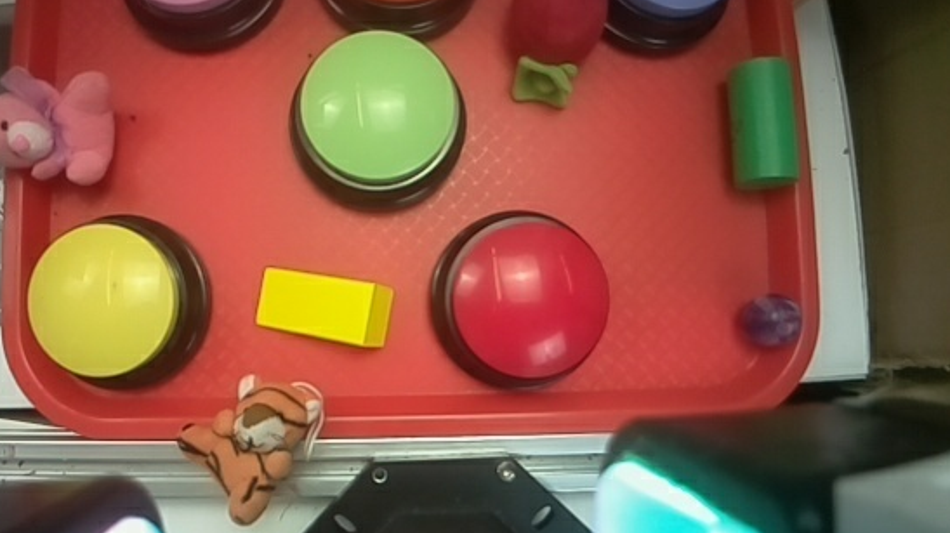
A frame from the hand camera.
Please tell me whether the red tray at column 645, row 230 or the yellow button at column 108, row 299 is farther from the camera. -> The red tray.
Would you mind estimating how wide the small yellow wedge block at column 323, row 306 is? No need to be exact. -> Roughly 30 mm.
the depth at the small yellow wedge block at column 323, row 306? No need to be exact. -> Roughly 270 mm.
Can you estimate how long the small yellow wedge block at column 323, row 306 is? No need to be exact. -> Roughly 65 mm.
